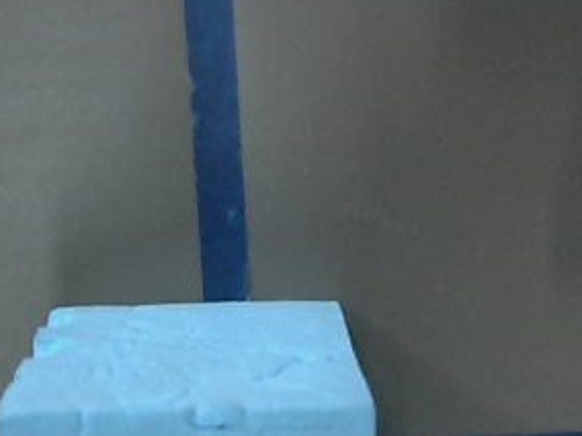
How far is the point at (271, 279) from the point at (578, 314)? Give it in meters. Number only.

0.065

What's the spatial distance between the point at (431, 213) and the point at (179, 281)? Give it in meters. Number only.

0.054

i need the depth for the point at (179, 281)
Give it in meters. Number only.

0.200

